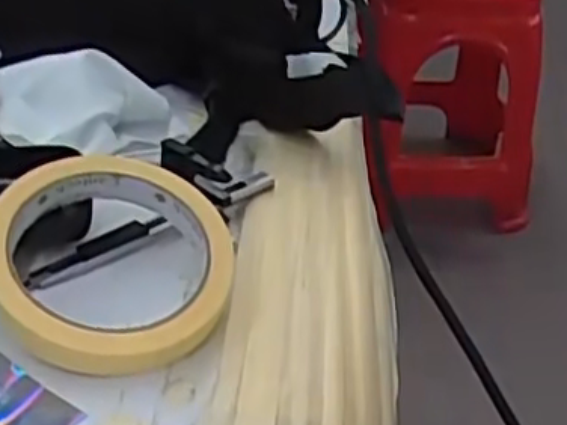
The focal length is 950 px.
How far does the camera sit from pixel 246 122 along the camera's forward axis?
521mm

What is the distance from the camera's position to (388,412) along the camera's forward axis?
356 millimetres

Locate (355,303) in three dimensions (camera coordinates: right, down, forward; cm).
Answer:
(3.0, 3.8, 39.4)

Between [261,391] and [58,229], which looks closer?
[261,391]

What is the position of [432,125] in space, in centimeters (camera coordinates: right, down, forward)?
(38.5, -22.4, 248.2)

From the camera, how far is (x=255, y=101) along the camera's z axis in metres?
0.52

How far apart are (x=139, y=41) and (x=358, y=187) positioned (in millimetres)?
170

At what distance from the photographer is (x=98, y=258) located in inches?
15.99

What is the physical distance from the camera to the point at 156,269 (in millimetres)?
406

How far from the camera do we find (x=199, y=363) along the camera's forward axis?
1.157 ft

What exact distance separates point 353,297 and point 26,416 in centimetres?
14.4

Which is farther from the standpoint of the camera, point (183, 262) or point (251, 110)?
point (251, 110)

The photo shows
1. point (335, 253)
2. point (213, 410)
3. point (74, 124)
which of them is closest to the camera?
point (213, 410)

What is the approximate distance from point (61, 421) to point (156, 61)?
0.28 meters

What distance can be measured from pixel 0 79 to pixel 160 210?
5.90 inches

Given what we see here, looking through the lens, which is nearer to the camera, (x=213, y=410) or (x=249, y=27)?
(x=213, y=410)

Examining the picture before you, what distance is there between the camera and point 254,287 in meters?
0.39

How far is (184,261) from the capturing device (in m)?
0.40

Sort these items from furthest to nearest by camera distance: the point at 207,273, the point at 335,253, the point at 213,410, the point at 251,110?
1. the point at 251,110
2. the point at 335,253
3. the point at 207,273
4. the point at 213,410

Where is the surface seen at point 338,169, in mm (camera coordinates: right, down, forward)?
(28, -22, 485)

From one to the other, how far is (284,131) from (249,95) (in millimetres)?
28

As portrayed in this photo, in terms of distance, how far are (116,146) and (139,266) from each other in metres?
0.09

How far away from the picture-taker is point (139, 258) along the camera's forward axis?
409 millimetres
